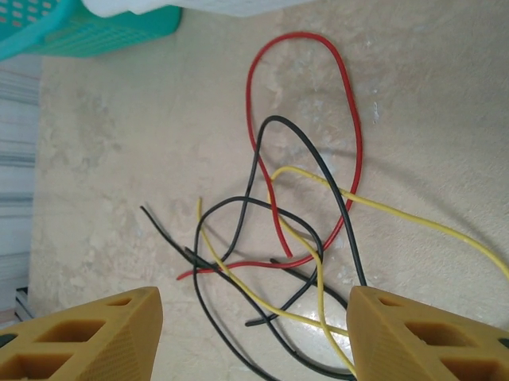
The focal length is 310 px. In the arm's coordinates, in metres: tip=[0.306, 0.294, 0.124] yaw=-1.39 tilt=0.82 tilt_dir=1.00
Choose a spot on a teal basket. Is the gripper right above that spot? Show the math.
Teal basket: pixel (37, 27)
Spot straight below the gripper: (374, 256)
Offset right in the image ~ -0.197 m
Offset up in the image ~ 0.157 m
Image right, in the arm's axes = (cos(yaw), sin(yaw)) = (cos(-1.39), sin(-1.39)) = (0.180, -0.984)
Image up, in the arm's axes = (-sin(yaw), cos(yaw)) = (0.984, 0.180)
Move = offset right * image right + offset up * image up = -0.197 * (0.180, -0.984) + 0.157 * (0.984, 0.180) = (0.119, 0.222) m
New position = tip + move = (0.306, 0.294) + (0.119, 0.222) = (0.425, 0.516) m
Length of the move = sqrt(0.119**2 + 0.222**2) = 0.252 m
Lined up (within 0.02 m)? 0.252 >= 0.02, so no
